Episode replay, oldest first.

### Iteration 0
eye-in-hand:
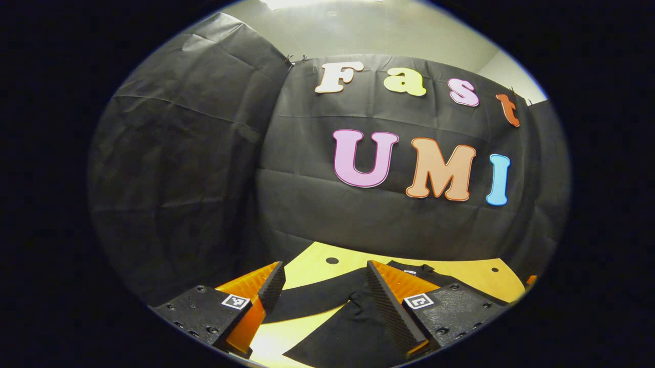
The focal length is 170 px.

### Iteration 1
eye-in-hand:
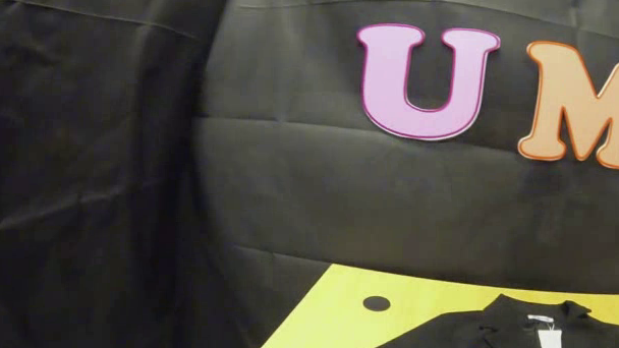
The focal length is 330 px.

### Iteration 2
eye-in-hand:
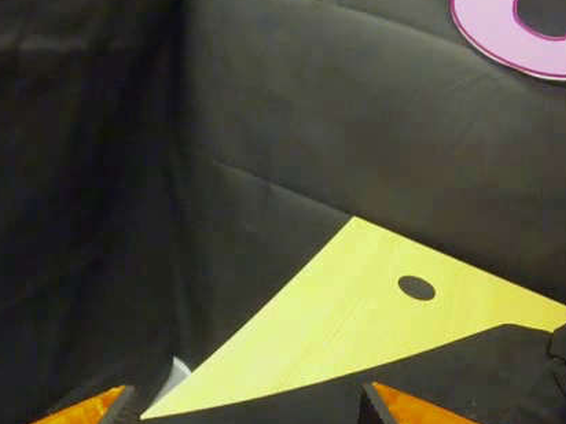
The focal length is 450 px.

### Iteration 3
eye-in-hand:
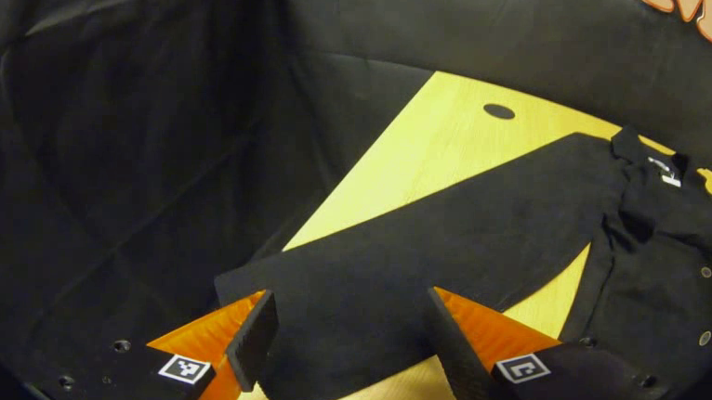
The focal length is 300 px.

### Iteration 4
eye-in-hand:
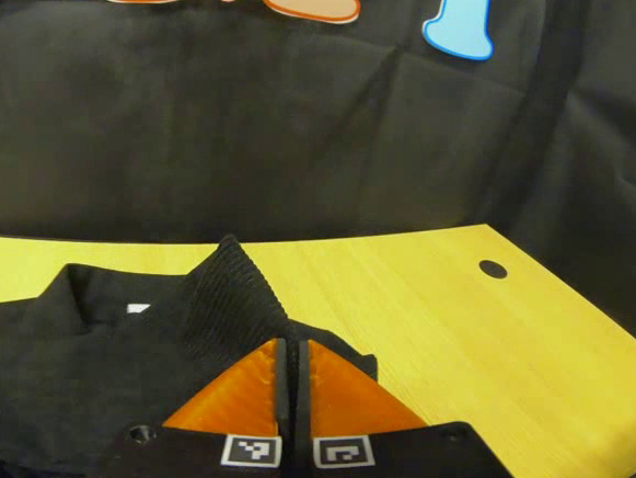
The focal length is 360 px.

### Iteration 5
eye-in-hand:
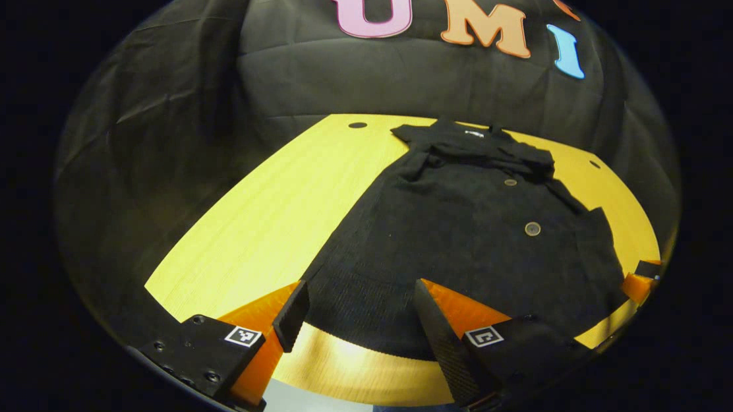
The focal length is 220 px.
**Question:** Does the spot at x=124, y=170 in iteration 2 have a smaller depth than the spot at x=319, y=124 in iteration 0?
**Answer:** Yes

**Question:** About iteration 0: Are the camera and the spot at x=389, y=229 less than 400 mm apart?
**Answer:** No

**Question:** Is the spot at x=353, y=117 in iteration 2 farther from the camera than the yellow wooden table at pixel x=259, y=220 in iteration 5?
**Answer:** Yes

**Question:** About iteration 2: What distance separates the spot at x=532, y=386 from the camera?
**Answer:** 364 mm

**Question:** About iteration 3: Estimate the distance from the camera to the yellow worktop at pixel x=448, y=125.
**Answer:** 357 mm

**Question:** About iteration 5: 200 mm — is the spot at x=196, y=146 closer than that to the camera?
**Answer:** No

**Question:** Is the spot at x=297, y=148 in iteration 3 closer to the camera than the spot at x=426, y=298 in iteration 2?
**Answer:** No

